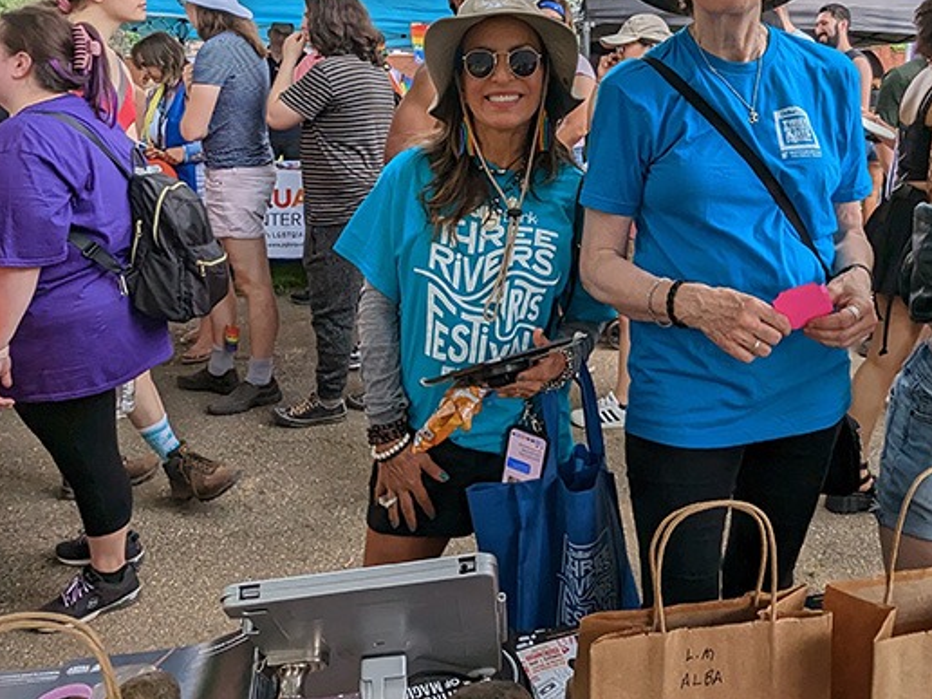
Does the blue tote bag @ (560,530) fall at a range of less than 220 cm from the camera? yes
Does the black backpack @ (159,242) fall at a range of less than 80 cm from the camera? no
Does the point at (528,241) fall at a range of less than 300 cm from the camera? yes
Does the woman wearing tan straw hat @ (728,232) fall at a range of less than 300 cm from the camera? yes
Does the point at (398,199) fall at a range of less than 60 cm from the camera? no
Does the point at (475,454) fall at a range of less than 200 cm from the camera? yes
